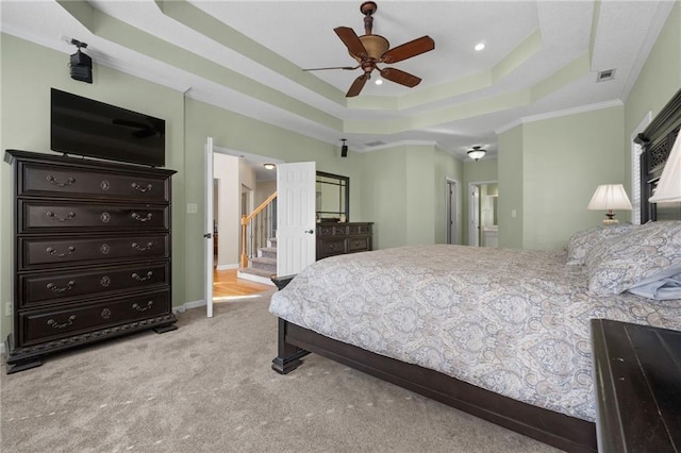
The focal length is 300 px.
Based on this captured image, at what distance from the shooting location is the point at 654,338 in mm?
868

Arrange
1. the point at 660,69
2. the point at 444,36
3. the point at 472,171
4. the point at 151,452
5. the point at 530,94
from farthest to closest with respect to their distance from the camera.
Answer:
the point at 472,171
the point at 530,94
the point at 444,36
the point at 660,69
the point at 151,452

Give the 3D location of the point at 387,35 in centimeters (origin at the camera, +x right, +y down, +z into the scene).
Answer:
(50, -201, 317)

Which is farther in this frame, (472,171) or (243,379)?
(472,171)

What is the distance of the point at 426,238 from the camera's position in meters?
5.92

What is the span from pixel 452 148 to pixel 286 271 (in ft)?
13.9

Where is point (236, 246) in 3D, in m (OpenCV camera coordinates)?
(-2.46, 0.47, 7.16)

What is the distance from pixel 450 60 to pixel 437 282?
10.4ft

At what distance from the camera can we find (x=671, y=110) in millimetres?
1994

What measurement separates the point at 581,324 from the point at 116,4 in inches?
149

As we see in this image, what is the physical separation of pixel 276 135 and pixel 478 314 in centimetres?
417

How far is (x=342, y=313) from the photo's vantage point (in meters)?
1.83

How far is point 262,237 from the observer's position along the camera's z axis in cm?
679

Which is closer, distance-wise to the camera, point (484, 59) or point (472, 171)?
point (484, 59)

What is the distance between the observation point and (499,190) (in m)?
5.02

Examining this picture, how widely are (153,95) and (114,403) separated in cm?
297

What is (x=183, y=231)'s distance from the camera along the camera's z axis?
3.59 m

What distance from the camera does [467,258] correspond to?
219 cm

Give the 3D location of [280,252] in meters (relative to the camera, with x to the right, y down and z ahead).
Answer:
(-0.94, 0.41, 4.73)

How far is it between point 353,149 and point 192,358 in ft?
16.4

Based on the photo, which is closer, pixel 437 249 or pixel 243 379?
pixel 243 379

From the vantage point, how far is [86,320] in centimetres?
239

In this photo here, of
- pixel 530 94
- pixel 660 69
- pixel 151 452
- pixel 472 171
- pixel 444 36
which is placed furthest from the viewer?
pixel 472 171
